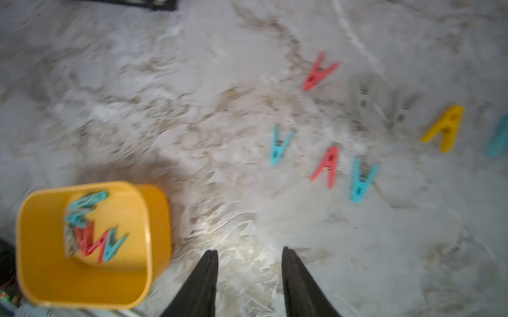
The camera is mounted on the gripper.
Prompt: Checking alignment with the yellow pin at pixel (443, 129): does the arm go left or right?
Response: right

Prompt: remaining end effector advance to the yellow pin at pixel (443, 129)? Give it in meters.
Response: 0.164

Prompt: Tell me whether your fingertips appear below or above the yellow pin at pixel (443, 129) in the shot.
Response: below

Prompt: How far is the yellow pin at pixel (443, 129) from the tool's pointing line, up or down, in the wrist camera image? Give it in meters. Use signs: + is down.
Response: -0.015

